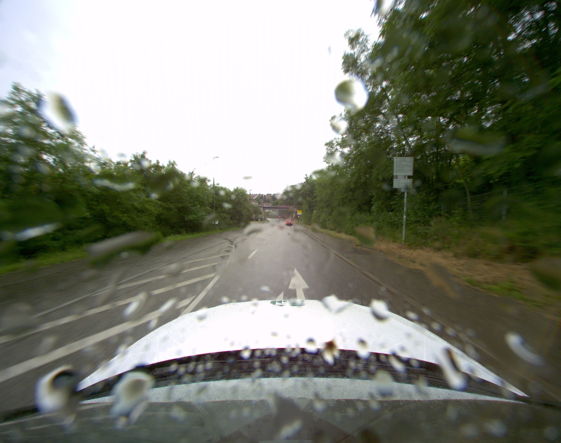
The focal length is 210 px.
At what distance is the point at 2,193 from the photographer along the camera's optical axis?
819 cm

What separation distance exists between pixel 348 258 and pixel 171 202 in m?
22.4

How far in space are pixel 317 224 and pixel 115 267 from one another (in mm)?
32008

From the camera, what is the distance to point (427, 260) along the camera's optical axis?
6925 mm

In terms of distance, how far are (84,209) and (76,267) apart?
490 cm

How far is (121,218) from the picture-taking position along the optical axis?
1265cm

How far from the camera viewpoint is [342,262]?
24.5 ft

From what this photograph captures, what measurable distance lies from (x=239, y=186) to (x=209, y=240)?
31.2 meters

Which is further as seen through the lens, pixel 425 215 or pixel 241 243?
pixel 241 243

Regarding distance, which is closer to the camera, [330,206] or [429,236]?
[429,236]

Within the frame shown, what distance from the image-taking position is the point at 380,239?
1205 cm

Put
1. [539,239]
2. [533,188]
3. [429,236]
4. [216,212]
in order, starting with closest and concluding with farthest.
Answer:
[539,239] → [533,188] → [429,236] → [216,212]

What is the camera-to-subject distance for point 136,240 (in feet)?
50.5

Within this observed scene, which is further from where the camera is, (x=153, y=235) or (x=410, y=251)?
(x=153, y=235)

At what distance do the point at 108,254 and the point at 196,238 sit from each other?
8.33m

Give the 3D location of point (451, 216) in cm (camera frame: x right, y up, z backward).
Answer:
(604, 14, -758)

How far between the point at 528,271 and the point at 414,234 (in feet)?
13.5

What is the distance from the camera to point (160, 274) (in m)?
5.97

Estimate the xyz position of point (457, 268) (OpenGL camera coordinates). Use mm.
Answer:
(4820, -1346, -5865)

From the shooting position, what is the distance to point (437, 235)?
7579mm

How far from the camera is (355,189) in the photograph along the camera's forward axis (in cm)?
1955

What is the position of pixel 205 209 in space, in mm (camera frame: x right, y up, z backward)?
(-9152, 1183, -24360)

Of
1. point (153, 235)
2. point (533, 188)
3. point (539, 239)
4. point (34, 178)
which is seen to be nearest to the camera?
point (539, 239)
